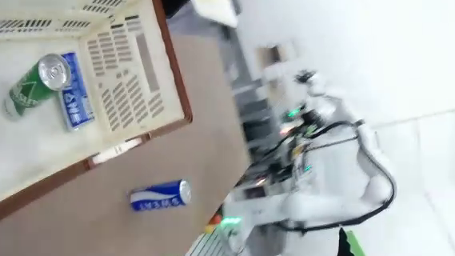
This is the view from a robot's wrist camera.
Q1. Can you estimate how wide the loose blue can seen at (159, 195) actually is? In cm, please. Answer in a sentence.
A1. Side to side, the width of the loose blue can seen at (159, 195) is about 4.9 cm.

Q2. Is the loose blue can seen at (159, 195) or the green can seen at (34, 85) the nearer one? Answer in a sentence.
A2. In this photo, of the loose blue can seen at (159, 195) and the green can seen at (34, 85), the one closer to the camera is the green can.

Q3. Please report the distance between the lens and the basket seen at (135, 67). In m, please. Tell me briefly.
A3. The depth of the basket seen at (135, 67) is 0.474 m.

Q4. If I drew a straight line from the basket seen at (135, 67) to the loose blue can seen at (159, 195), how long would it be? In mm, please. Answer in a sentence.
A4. The vector from the basket seen at (135, 67) to the loose blue can seen at (159, 195) has a length of 247 mm.

